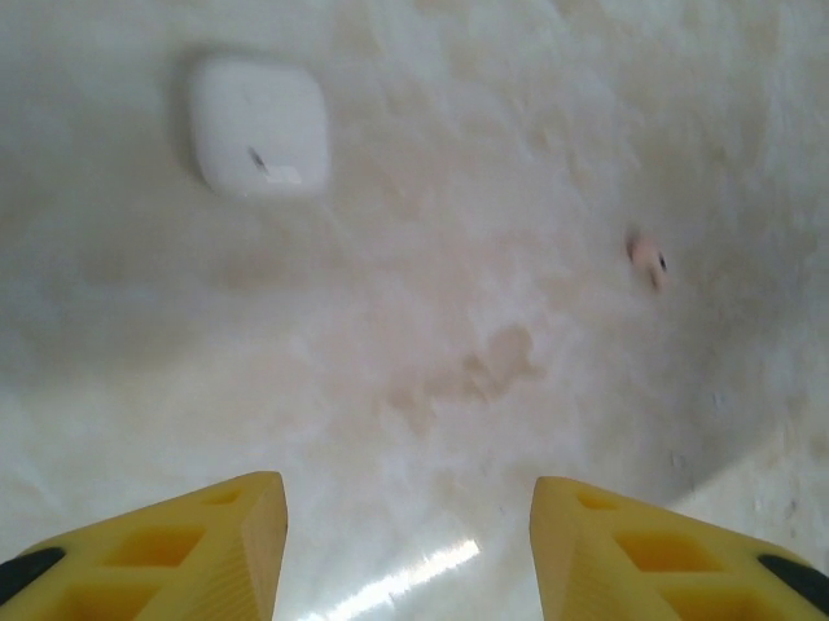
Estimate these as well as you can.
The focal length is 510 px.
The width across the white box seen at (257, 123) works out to 4.5 centimetres.
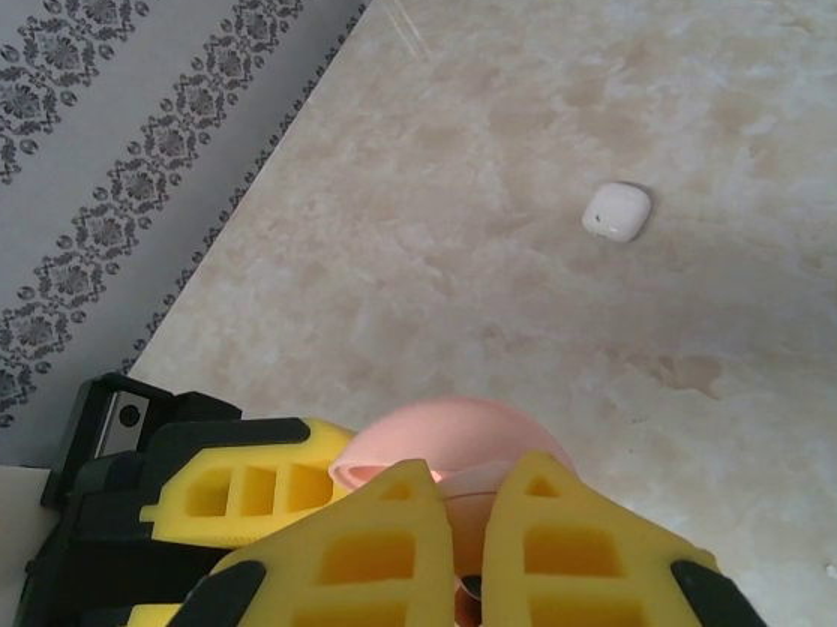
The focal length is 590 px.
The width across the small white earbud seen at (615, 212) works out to 4.5 centimetres.
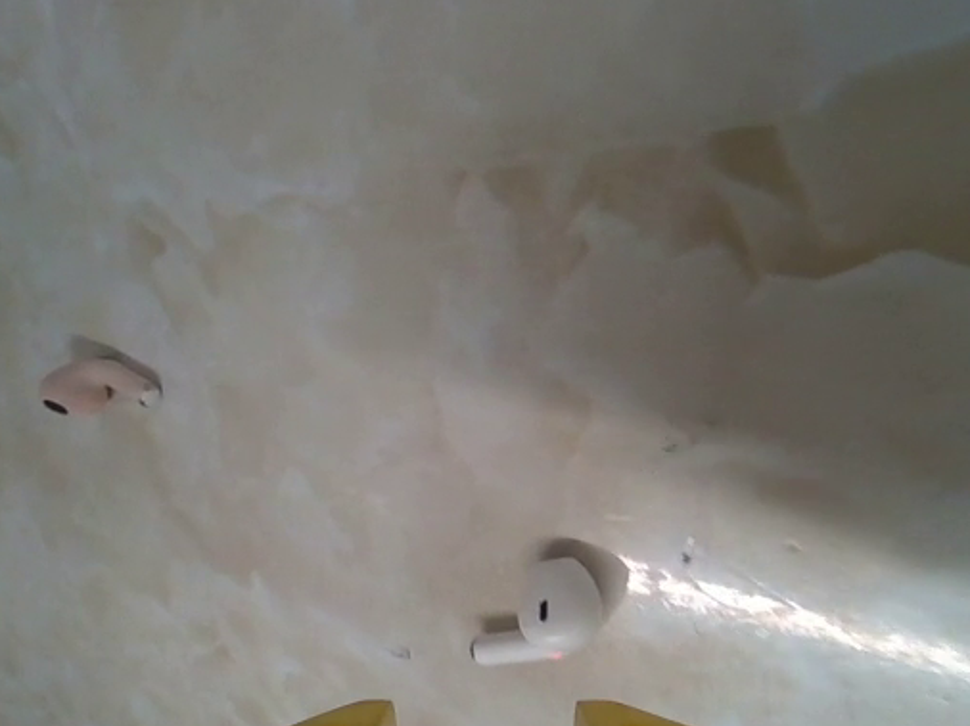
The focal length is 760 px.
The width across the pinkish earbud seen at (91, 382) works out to 1.3 centimetres.
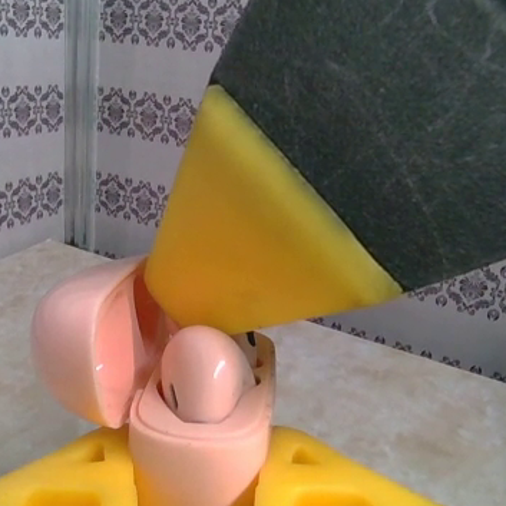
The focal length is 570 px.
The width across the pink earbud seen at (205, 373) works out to 1.4 centimetres.
